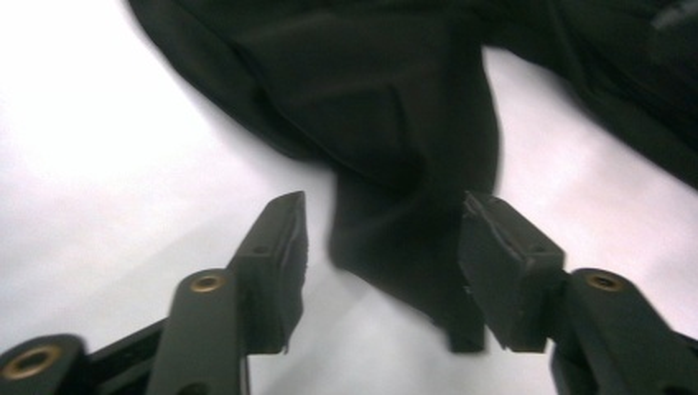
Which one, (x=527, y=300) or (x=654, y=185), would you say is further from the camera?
(x=654, y=185)

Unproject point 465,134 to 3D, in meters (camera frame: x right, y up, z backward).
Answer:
(0.056, 0.030, -0.170)

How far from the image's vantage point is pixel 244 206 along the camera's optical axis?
0.141 m

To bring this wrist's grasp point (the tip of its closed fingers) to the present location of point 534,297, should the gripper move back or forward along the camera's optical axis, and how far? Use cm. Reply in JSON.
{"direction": "back", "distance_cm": 4.3}

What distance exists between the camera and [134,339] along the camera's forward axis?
0.062 meters

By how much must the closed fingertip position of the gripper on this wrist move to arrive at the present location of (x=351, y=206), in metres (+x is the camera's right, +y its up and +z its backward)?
(-0.009, 0.003, -0.026)

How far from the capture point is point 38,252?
0.122m

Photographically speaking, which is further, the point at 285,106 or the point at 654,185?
the point at 654,185

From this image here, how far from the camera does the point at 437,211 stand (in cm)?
13.8

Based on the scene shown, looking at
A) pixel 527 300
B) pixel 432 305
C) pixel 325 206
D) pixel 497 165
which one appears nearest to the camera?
pixel 527 300

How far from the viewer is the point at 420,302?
0.116 m

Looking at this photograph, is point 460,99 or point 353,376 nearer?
point 353,376

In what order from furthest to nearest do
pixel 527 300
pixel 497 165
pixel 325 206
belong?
1. pixel 497 165
2. pixel 325 206
3. pixel 527 300

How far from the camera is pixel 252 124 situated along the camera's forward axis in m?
0.156

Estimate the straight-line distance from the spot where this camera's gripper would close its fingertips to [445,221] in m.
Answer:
0.036

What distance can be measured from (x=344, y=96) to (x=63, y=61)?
0.437ft

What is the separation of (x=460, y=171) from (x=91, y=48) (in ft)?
0.608

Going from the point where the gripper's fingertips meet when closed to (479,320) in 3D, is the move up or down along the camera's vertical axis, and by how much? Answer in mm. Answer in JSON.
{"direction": "down", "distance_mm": 33}

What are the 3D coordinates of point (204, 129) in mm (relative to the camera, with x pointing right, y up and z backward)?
(-63, 30, -157)

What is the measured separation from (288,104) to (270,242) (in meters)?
0.095

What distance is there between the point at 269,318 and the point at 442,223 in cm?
8.4

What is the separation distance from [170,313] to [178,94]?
0.134 m

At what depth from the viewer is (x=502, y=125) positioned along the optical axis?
18.4 centimetres

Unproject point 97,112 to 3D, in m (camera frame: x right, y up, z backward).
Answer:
(-0.109, 0.037, -0.154)

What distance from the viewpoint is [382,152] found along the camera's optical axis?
0.488ft

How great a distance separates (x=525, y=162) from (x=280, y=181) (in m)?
0.118

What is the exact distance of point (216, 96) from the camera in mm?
163
